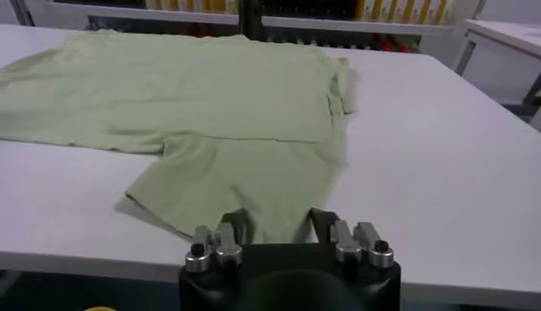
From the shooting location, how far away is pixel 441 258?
0.191 m

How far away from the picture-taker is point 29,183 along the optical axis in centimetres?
21.9

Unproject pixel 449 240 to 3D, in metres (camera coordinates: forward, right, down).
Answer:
(0.202, 0.128, 0.059)

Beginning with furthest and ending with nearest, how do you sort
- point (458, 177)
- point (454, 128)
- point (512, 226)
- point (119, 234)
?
point (454, 128) → point (458, 177) → point (512, 226) → point (119, 234)

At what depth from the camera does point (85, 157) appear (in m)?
0.247

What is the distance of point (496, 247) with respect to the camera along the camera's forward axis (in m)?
0.200

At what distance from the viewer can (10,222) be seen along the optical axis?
0.629 ft

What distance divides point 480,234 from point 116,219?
0.268 m

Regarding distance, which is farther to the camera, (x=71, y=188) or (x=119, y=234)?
(x=71, y=188)

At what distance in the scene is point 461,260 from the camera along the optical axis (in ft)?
0.624

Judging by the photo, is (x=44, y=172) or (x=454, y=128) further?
(x=454, y=128)

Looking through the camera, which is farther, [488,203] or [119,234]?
[488,203]

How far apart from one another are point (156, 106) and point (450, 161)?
0.309 m

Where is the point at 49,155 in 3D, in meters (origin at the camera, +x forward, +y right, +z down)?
(0.244, -0.197, -0.003)

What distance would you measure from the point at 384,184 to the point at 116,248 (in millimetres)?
210

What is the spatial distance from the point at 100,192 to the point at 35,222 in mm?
43

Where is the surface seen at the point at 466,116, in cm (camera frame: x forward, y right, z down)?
(33.1, 22.9, -5.1)

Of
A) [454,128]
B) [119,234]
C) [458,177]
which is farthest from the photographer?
[454,128]

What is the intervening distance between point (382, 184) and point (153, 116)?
0.237 meters

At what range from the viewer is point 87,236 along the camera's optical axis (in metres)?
0.188

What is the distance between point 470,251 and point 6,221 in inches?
12.76

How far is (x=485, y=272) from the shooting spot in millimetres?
185

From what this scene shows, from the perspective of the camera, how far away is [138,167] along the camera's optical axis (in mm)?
240
